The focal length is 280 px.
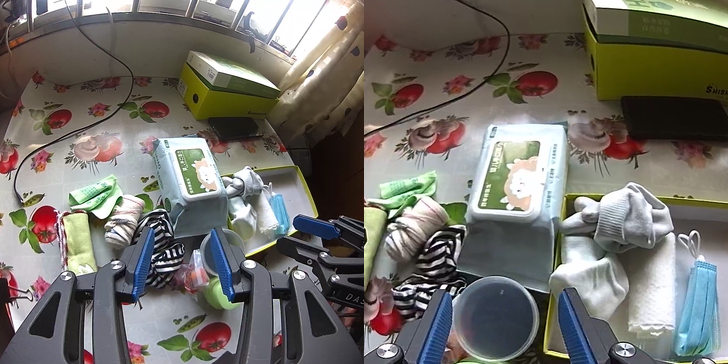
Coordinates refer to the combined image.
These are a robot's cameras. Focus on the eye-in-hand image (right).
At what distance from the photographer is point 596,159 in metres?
0.343

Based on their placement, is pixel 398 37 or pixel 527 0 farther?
pixel 398 37

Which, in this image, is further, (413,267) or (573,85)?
(573,85)

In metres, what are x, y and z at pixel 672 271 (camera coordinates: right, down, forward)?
(0.119, 0.077, 0.234)

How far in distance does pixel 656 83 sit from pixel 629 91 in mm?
43

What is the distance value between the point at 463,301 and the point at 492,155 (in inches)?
5.71

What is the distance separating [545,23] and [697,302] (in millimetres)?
507

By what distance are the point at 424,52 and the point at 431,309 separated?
23.99 inches

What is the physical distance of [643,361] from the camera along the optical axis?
7.0 centimetres

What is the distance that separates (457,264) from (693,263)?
0.786 ft

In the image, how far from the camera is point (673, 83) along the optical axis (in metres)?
0.357

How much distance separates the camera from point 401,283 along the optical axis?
0.907 ft

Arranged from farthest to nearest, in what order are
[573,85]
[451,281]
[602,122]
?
[573,85]
[602,122]
[451,281]

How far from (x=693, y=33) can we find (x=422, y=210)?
39.1 centimetres

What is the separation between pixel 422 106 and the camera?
1.488 ft

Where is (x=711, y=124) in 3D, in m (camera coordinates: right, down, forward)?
(0.234, -0.087, 0.343)

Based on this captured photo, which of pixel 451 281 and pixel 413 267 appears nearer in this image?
pixel 451 281

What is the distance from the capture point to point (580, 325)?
0.298 feet

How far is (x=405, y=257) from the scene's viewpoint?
10.72 inches

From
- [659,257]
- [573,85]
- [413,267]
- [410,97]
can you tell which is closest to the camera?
[659,257]

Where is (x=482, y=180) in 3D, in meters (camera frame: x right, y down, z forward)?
(-0.060, -0.002, 0.264)

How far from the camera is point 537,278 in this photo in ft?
0.804

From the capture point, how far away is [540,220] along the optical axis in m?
0.239
